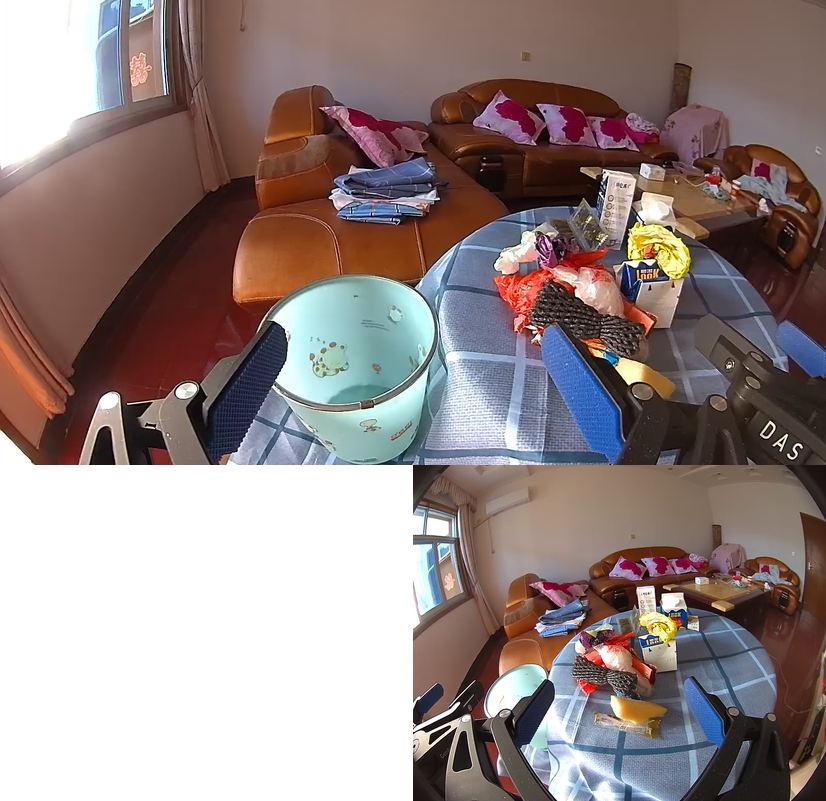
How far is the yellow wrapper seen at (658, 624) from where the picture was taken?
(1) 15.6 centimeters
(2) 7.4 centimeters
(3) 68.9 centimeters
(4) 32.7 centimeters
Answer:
(4)
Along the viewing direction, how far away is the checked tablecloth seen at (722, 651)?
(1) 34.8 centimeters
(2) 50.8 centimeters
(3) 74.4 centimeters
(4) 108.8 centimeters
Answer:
(1)
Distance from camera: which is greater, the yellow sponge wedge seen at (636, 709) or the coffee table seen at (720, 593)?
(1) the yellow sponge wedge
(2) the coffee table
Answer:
(2)
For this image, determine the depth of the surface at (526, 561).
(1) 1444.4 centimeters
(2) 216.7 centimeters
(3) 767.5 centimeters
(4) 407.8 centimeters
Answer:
(2)
